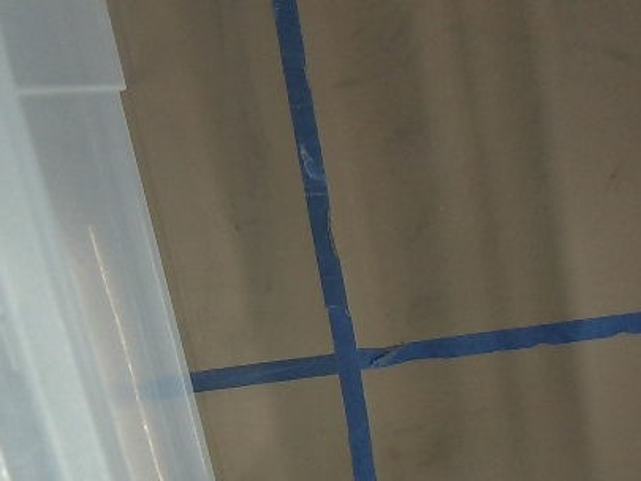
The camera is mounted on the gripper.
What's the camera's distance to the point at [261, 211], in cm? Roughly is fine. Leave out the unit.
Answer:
32
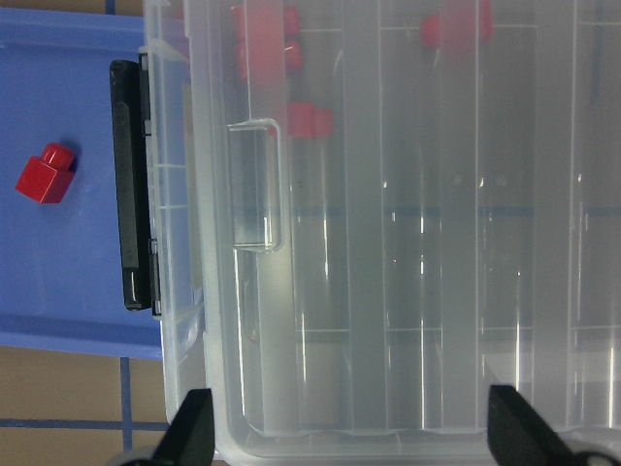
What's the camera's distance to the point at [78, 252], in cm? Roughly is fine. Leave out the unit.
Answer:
46
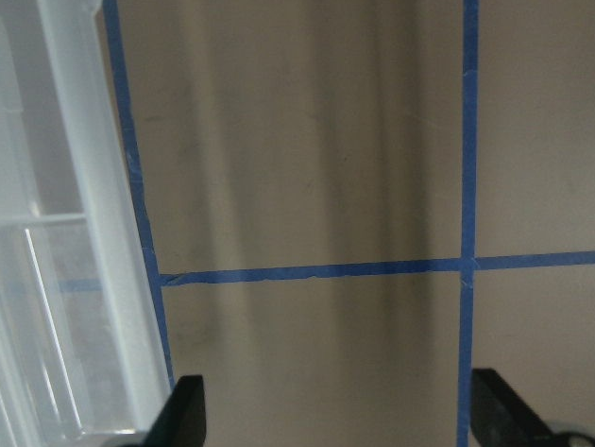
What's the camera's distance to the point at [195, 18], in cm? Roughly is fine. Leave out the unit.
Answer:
29
